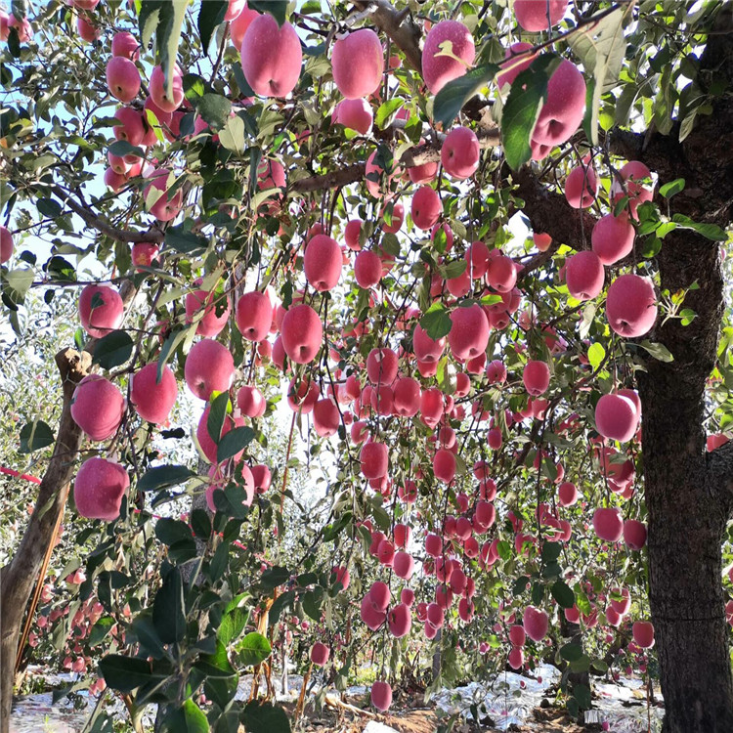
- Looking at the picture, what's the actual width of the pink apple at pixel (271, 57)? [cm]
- About 8.3 centimetres
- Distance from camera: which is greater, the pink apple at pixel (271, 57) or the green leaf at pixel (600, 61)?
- The pink apple
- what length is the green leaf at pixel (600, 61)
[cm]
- About 9.8 centimetres
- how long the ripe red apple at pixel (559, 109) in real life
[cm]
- About 9.0 centimetres
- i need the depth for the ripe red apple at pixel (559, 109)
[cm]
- About 73.4 centimetres
